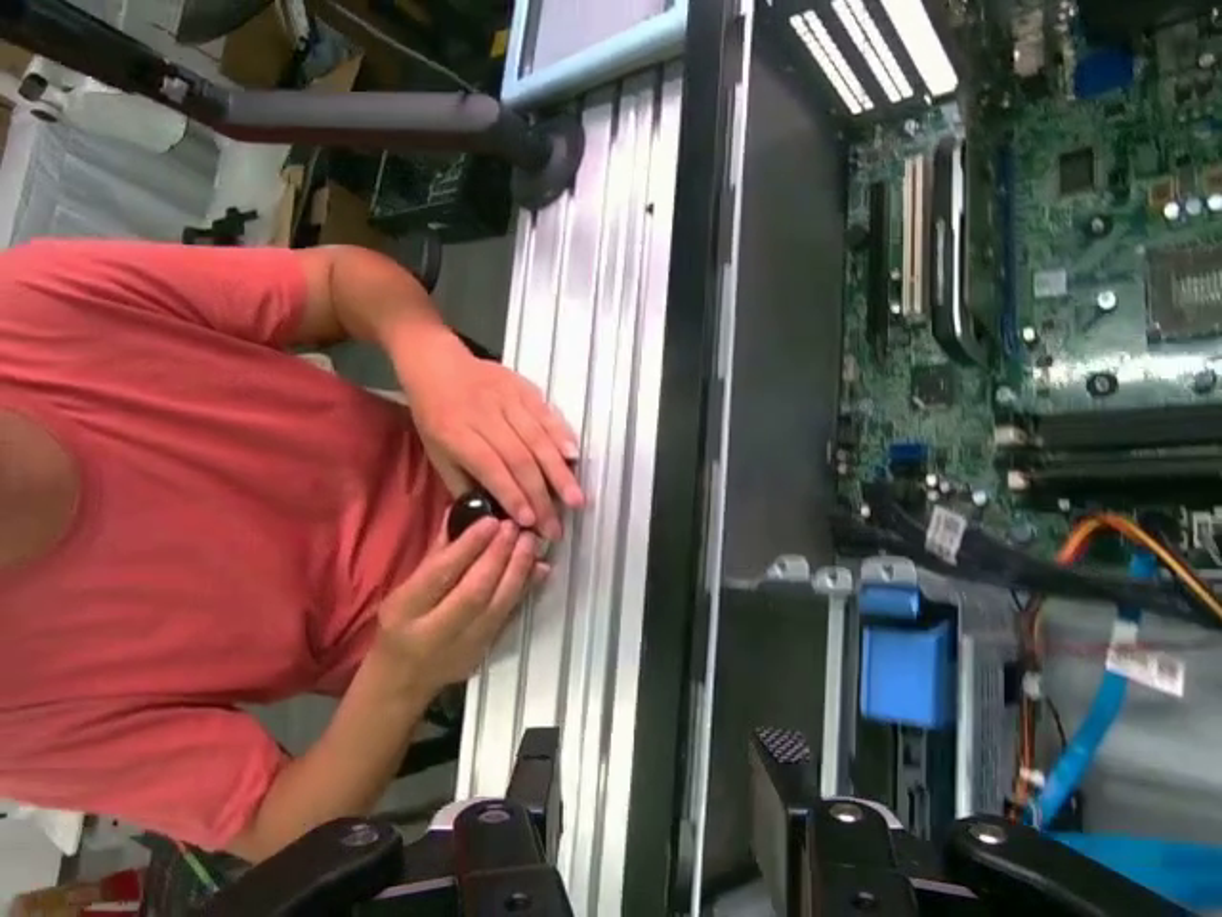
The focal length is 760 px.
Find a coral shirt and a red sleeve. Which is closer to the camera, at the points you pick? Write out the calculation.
Coral shirt: pixel (260, 495), depth ≈ 70.8 cm
Red sleeve: pixel (180, 772), depth ≈ 64.0 cm
Compare the depths: 64.0 < 70.8
Closer to the camera: red sleeve
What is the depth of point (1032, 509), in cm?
33.7
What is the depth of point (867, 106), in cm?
41.2
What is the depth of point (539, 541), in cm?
53.8
